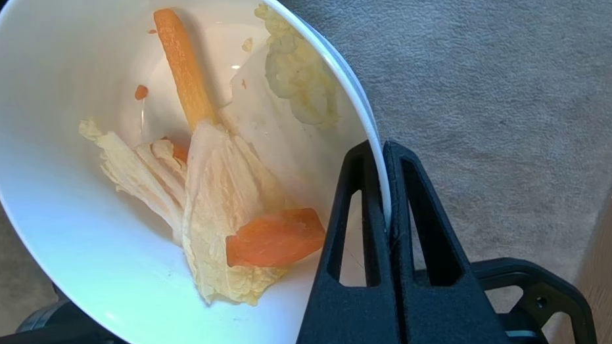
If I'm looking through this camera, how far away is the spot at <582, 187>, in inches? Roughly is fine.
About 28 in

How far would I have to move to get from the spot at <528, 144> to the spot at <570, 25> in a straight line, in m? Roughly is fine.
About 0.20 m

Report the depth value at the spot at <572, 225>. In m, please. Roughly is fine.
About 0.75 m

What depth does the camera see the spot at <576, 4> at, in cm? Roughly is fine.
About 61 cm

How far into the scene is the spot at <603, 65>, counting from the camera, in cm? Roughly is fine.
About 64 cm

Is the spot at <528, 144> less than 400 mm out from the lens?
No

